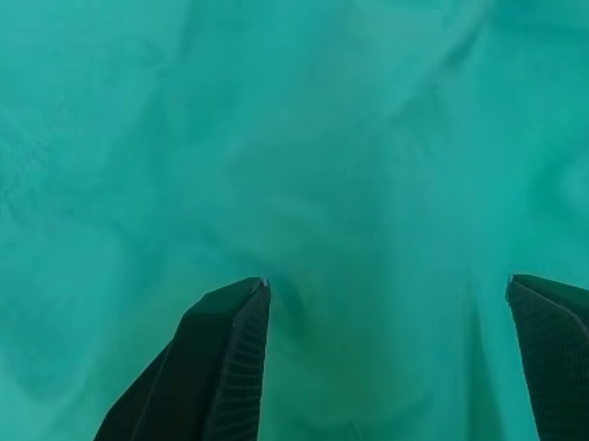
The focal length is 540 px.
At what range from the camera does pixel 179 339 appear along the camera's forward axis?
0.077 metres

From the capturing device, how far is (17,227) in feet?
0.434

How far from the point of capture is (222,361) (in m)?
0.072

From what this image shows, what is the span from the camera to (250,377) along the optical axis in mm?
86

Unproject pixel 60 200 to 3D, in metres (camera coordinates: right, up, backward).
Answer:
(-0.056, 0.005, -0.135)

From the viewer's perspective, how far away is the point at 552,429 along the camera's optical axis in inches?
3.08

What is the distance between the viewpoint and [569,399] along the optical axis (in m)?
0.073

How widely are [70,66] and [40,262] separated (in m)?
0.054

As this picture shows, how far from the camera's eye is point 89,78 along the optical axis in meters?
0.147

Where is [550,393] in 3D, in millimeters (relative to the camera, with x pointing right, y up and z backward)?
(41, -28, -81)

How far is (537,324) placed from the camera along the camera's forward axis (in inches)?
3.47

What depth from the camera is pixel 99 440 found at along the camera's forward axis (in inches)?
2.58

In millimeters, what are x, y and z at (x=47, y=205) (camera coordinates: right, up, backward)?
(-59, 3, -134)

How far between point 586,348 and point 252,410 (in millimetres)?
52
